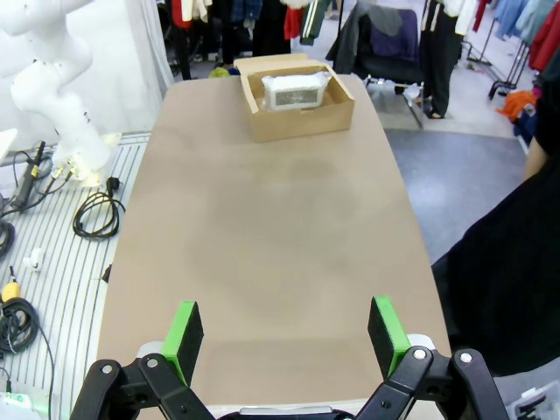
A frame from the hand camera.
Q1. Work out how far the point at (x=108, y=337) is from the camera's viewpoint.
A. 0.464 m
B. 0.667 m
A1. A

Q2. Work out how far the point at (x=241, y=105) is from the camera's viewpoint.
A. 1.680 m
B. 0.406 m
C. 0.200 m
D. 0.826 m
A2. D

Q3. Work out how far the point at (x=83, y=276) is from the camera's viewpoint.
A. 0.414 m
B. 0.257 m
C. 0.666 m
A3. C

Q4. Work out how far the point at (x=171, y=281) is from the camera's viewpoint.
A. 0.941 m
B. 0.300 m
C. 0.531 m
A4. C

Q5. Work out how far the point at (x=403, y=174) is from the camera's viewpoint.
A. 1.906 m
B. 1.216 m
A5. A

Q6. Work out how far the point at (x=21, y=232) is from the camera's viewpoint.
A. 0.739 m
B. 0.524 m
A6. A

